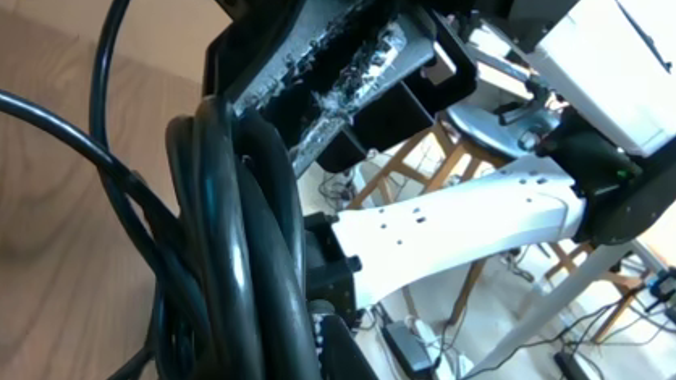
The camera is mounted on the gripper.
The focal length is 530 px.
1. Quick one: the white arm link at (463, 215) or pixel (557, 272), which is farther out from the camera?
That's pixel (557, 272).
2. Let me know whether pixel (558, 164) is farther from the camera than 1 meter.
no
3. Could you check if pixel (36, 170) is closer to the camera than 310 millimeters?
no
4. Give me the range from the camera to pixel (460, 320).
Roughly 232.4 centimeters from the viewpoint.
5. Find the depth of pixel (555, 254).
Maybe 306.4 centimeters.
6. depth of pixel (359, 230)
40.5 centimeters from the camera.
